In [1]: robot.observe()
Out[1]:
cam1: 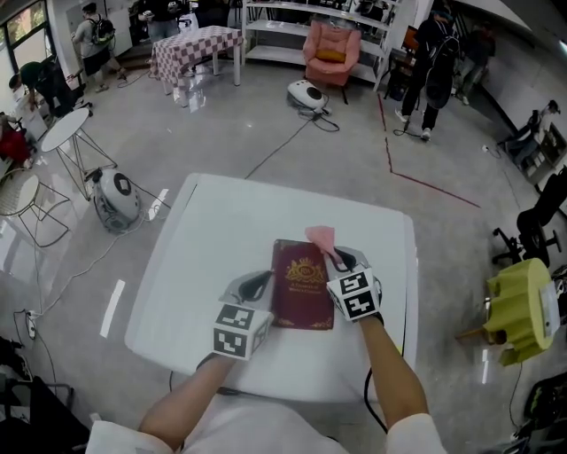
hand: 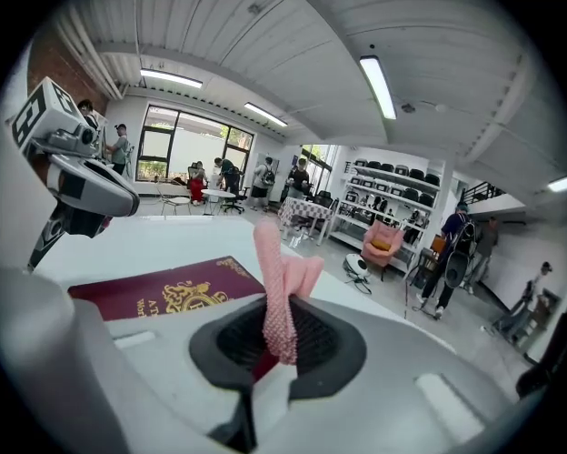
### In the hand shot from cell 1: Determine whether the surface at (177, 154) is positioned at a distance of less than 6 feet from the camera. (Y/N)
N.

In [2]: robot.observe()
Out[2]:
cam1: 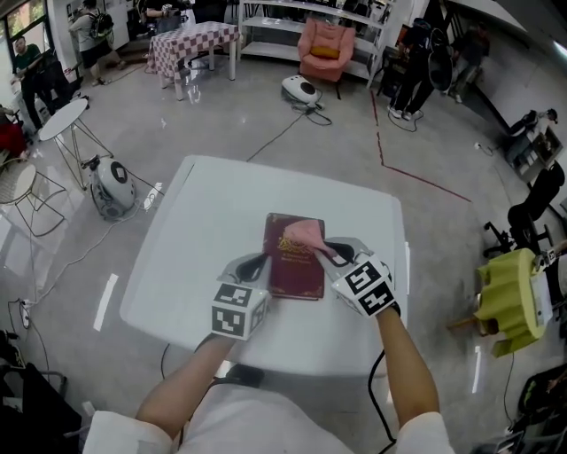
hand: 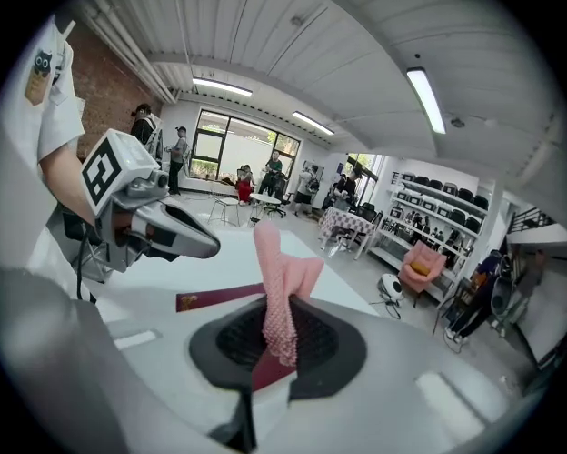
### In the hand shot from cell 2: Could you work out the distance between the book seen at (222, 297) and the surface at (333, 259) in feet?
~8.3 feet.

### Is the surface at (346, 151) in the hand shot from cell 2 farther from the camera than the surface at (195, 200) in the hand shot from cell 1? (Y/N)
Y.

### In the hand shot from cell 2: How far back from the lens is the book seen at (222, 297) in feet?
~0.7 feet.

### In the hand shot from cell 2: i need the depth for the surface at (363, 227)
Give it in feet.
~7.7 feet.

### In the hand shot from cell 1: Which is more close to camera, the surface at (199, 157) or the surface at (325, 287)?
The surface at (325, 287).

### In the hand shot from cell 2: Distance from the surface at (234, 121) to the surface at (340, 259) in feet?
~16.4 feet.

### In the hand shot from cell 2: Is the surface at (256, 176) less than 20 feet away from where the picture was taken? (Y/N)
Y.

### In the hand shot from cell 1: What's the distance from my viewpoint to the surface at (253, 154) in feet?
~15.0 feet.

